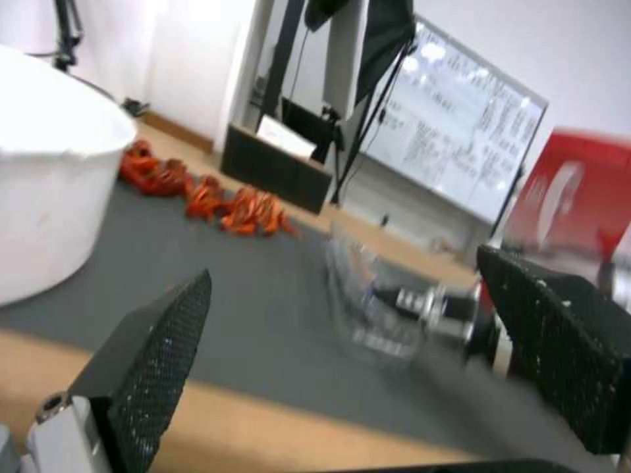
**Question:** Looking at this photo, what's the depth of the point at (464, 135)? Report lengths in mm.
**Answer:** 2870

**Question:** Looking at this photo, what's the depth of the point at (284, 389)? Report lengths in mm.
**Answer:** 253

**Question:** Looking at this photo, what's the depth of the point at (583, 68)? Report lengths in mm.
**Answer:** 2861

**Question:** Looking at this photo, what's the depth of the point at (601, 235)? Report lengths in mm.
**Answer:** 433

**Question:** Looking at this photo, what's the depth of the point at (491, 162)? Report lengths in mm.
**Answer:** 2963

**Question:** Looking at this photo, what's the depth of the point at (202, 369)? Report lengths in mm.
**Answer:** 234

